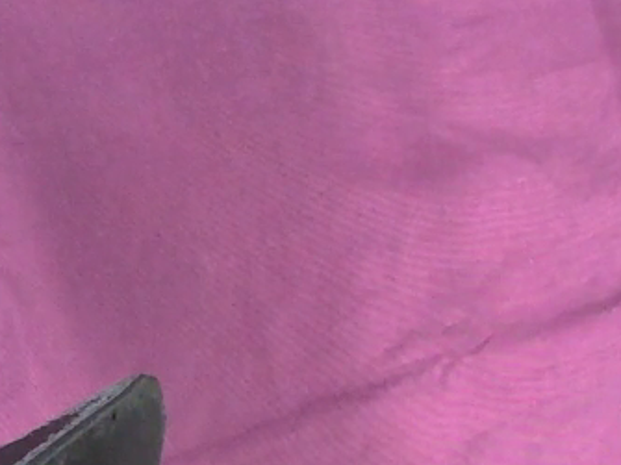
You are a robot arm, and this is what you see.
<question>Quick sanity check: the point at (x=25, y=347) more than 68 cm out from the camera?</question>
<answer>No</answer>
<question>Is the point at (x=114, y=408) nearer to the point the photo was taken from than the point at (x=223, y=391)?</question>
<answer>Yes</answer>
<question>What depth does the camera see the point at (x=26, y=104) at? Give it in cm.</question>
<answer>~28.2 cm</answer>
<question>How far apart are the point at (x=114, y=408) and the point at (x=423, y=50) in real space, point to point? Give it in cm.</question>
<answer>~22.0 cm</answer>
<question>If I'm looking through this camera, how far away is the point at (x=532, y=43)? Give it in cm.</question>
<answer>~31.9 cm</answer>
